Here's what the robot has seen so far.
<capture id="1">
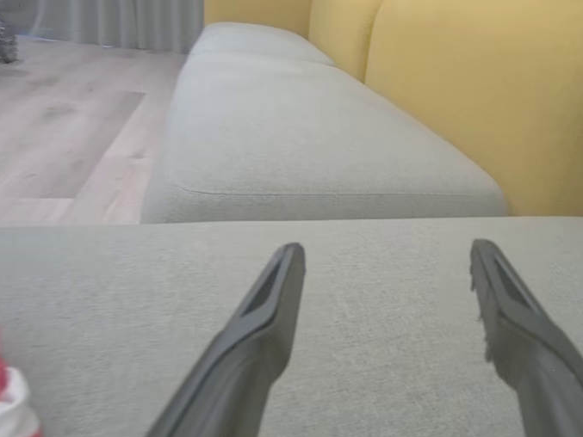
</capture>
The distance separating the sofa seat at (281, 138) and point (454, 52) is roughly 52.2 cm.
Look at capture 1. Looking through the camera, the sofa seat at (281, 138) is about 67.7 cm away.
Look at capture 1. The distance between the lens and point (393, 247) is 37.6 cm.
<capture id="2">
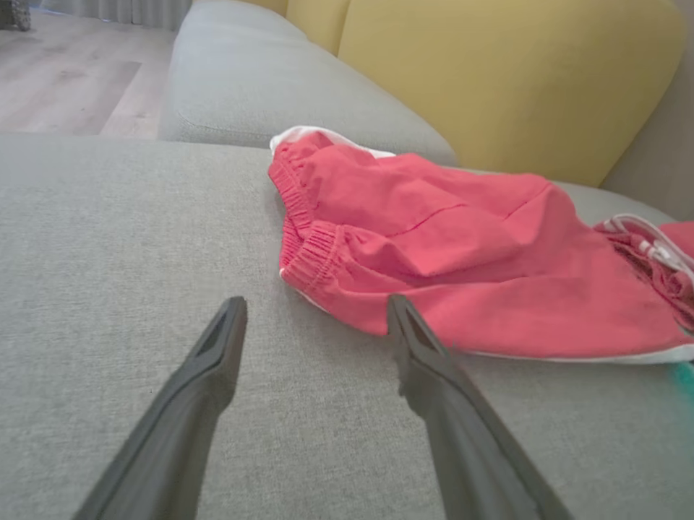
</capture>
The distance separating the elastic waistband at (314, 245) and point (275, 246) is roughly 6.1 cm.
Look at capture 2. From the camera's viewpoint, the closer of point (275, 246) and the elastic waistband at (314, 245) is the elastic waistband at (314, 245).
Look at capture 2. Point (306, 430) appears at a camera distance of 15.6 cm.
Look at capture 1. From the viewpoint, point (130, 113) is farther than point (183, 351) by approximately 170.4 cm.
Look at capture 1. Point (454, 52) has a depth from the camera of 91.5 cm.
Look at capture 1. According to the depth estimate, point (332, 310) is 29.0 cm from the camera.
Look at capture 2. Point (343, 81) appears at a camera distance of 84.7 cm.
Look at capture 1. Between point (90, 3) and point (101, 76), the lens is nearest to point (101, 76).
